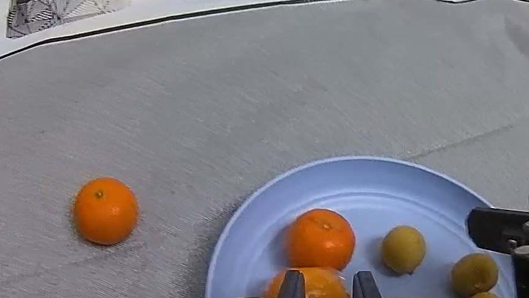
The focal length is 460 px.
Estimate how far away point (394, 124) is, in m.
0.359
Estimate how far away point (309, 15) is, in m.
0.428
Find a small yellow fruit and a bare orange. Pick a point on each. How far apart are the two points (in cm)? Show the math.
Small yellow fruit: at (403, 247), depth: about 26.0 cm
Bare orange: at (320, 236), depth: about 24.1 cm
Offset across the image: about 4.8 cm
Depth offset = 26.0 - 24.1 = 1.9 cm
Total distance = sqrt(offset across the image^2 + depth offset^2) = sqrt(4.8^2 + 1.9^2) = 5.2 cm
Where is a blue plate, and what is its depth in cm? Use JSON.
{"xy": [379, 194], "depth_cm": 29.6}
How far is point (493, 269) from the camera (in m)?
0.257
